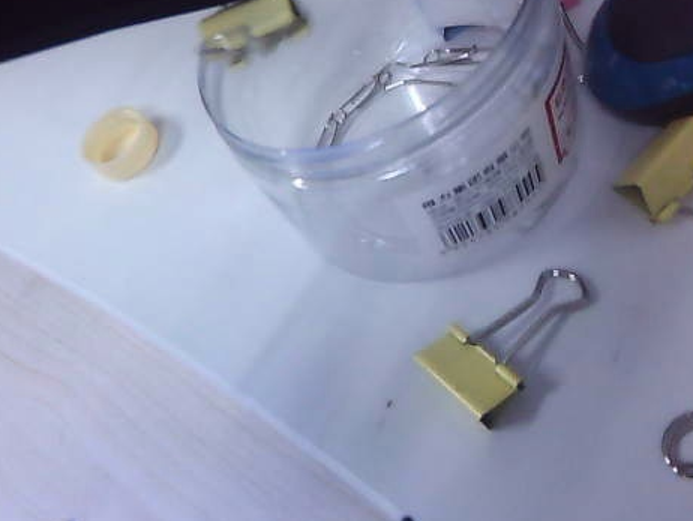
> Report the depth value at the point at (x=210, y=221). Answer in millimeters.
Estimated at 264 millimeters.
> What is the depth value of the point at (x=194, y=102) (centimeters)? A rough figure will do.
I'd say 30 centimeters.
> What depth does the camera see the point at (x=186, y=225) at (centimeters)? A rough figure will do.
Looks like 27 centimeters.
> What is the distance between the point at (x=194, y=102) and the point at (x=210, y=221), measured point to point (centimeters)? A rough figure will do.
They're about 7 centimeters apart.
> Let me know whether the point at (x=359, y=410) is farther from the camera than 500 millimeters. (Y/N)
N
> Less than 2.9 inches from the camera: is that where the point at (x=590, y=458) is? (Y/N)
N
